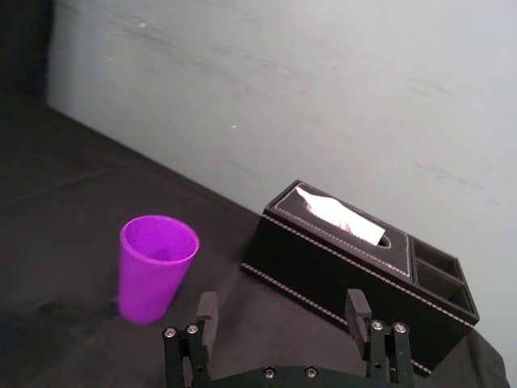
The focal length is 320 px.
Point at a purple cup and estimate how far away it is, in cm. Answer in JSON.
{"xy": [155, 267], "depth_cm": 24.4}
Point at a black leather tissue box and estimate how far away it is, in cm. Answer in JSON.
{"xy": [363, 250], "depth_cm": 34.3}
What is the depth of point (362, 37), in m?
0.622
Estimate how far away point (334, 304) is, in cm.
35.8
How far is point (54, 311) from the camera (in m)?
0.267
